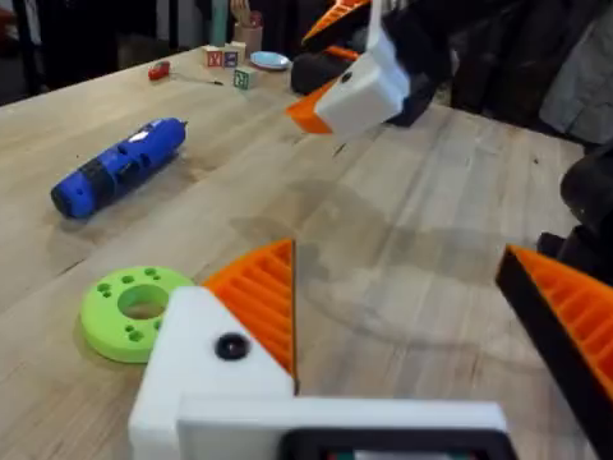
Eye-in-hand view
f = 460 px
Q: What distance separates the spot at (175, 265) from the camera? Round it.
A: 17 in
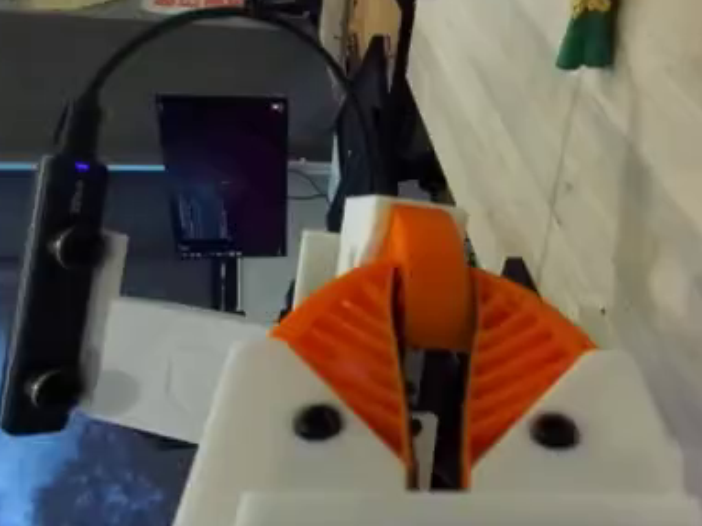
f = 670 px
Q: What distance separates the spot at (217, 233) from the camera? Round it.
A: 88 in
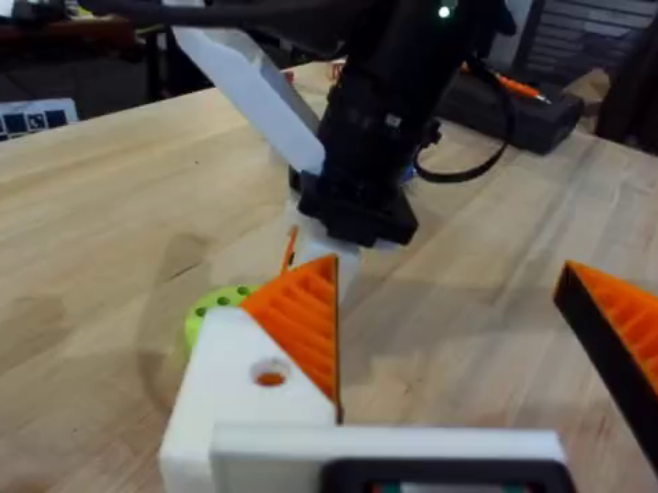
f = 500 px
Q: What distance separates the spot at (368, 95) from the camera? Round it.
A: 10 in
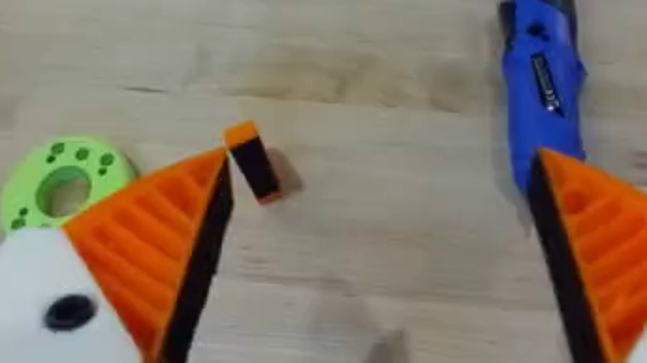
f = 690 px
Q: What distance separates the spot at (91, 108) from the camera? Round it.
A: 21 in
